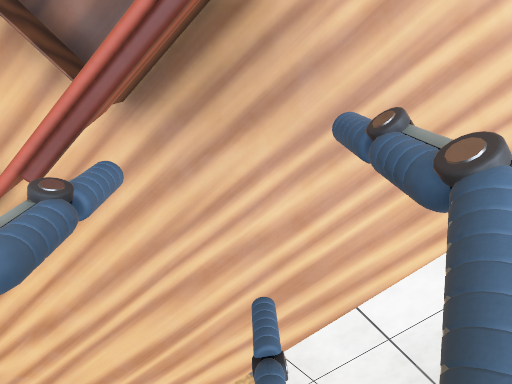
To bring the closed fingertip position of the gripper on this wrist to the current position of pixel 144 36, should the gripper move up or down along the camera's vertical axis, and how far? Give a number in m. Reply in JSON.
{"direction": "up", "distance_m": 0.072}

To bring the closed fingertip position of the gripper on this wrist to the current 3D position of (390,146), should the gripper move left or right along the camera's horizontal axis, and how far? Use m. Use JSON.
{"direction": "right", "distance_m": 0.052}

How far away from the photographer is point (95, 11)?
0.952ft

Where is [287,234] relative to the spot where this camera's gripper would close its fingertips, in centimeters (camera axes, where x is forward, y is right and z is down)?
(22.4, 5.1, 4.6)

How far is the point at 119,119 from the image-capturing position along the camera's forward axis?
33.5cm

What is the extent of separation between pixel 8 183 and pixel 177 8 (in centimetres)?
11.5

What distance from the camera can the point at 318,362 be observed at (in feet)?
5.30

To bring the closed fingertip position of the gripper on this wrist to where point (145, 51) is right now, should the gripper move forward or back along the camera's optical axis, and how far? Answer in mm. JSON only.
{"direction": "back", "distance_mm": 47}

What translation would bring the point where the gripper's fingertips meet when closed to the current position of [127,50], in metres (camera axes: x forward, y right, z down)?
(-0.049, -0.043, -0.067)

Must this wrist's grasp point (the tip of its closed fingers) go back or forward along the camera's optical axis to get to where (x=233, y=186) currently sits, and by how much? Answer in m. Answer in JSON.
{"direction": "forward", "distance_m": 0.198}

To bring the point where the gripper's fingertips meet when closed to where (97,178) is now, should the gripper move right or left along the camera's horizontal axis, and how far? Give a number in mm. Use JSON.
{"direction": "left", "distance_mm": 62}

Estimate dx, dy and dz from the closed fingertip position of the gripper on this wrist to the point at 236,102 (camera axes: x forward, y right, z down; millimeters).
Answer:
(159, -13, -110)

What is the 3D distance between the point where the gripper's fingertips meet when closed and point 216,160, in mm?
196

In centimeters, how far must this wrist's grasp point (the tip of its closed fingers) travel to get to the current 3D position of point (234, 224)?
22.3

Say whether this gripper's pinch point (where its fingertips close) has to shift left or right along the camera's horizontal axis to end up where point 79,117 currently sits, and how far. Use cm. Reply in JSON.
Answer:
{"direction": "left", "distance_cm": 6.8}

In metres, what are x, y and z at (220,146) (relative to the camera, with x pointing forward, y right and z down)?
(0.345, -0.042, -0.053)

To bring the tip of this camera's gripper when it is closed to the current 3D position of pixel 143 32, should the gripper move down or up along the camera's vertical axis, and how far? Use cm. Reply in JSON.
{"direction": "up", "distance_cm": 7.3}

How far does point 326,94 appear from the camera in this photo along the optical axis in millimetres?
320
